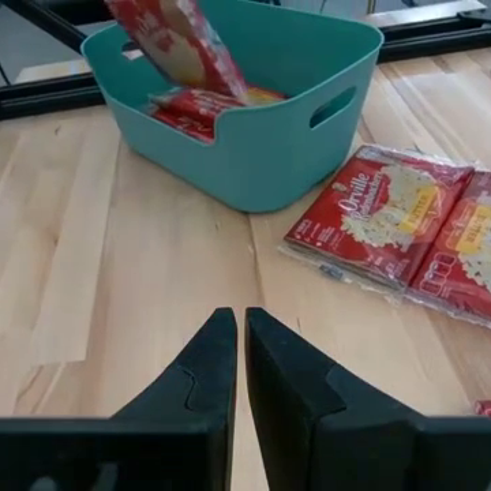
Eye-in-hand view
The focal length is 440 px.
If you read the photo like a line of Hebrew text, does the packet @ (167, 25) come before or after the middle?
after

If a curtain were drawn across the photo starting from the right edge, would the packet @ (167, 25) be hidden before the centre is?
no

